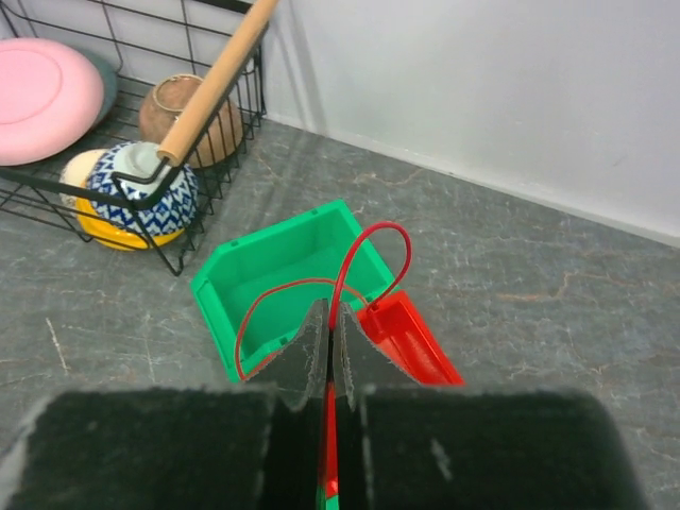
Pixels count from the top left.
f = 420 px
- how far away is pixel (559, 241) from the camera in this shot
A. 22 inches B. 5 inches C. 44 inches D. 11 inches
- A
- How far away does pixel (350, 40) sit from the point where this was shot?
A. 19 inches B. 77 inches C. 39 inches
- A
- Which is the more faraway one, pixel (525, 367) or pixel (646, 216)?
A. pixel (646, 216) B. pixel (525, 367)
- A
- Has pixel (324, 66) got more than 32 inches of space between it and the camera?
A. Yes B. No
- B
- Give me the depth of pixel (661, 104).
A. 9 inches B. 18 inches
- B
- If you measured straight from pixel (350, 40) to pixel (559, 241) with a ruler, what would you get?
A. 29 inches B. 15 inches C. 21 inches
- B
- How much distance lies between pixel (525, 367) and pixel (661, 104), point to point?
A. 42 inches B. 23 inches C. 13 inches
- C
